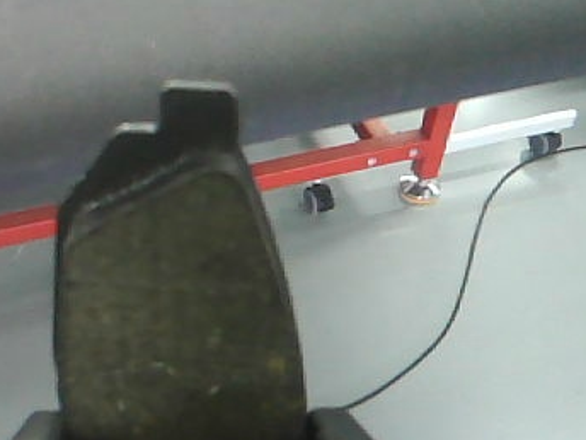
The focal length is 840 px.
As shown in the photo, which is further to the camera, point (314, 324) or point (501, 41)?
point (314, 324)

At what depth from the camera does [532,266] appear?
1623 mm

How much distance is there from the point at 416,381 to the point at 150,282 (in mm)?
1354

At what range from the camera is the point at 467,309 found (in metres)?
1.54

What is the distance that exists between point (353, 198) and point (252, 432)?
5.378ft

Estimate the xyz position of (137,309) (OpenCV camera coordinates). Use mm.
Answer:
(-21, 12, 114)

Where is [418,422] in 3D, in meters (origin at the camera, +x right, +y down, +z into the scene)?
(0.197, 0.322, 1.364)

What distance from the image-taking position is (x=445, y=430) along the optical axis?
4.444ft

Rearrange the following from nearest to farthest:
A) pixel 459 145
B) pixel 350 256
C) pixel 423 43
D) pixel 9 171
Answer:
pixel 9 171 → pixel 423 43 → pixel 350 256 → pixel 459 145

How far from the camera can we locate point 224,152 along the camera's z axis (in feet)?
0.36

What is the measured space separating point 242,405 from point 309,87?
1.720ft

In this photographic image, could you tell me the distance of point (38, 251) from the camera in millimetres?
1589

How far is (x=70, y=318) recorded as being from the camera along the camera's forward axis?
111mm

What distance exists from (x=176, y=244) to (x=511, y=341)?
56.88 inches

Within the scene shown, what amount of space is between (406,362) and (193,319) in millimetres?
1373

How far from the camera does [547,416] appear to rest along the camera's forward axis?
1.38 meters

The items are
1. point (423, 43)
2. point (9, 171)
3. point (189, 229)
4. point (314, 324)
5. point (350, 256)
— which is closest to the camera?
point (189, 229)

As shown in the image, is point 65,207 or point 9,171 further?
point 9,171

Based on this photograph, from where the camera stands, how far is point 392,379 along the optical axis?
142.8cm

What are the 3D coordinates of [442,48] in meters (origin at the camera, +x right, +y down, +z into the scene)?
(0.109, -0.127, 0.651)

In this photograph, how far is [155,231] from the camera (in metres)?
0.11

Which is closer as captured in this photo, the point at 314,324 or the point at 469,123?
the point at 314,324
